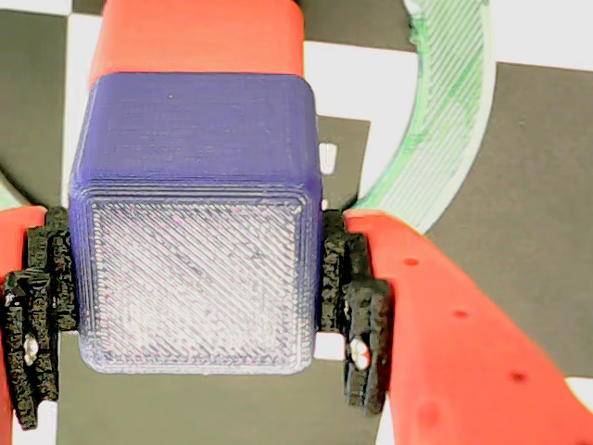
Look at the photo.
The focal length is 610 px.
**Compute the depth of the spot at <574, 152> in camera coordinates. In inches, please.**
3.0 inches.

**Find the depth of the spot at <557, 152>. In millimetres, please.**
76 millimetres.

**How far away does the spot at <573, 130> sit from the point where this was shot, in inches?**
3.0 inches.

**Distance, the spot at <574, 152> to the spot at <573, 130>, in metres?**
0.003 metres.

